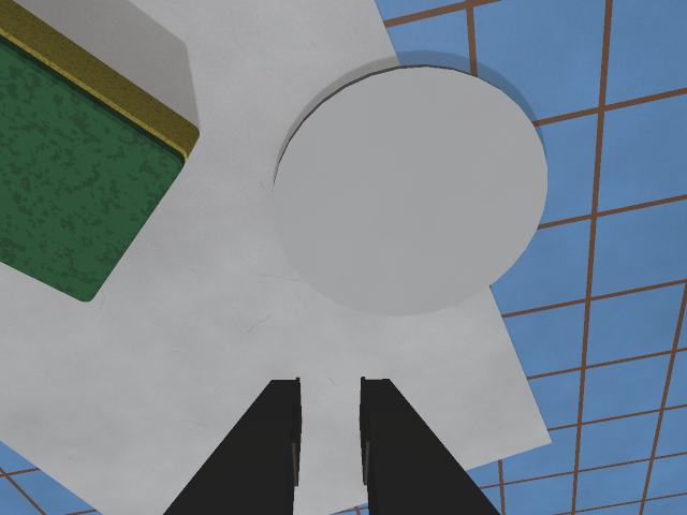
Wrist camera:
Judging by eye, point (619,427) is 27.4 centimetres from the camera.
Judging by eye, the coaster located at (409,190) is 18.5 centimetres from the camera.
In camera coordinates, point (242,35) has a depth of 15.7 centimetres.
Of point (298,149) and point (210,414), the more remote from the camera is point (210,414).
